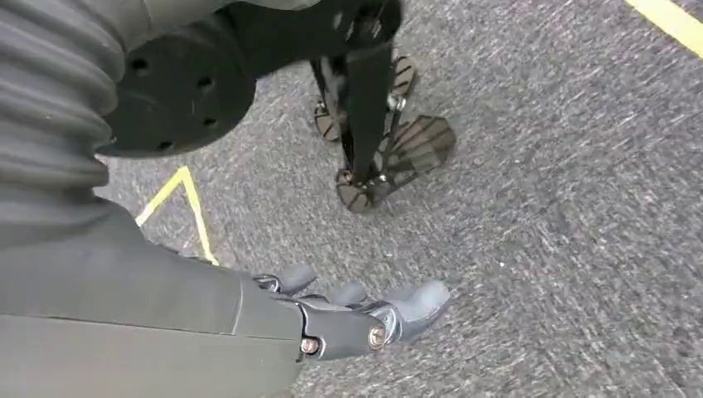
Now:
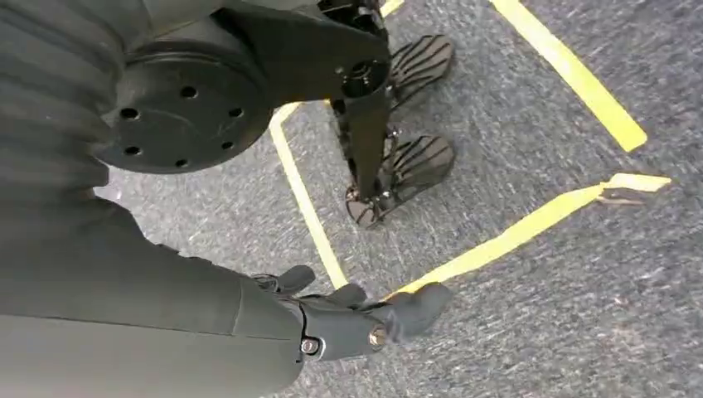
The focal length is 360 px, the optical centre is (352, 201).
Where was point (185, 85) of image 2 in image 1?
moved
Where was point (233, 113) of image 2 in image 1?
moved
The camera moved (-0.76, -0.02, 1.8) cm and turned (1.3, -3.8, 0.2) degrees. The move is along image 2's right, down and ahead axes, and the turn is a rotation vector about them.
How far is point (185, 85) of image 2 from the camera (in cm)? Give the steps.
Same point in image 1: it moved, so can't triangulate
Depth by eye ≈ 15.9 cm
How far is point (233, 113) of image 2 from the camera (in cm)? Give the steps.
Same point in image 1: it moved, so can't triangulate
Depth by eye ≈ 18.6 cm
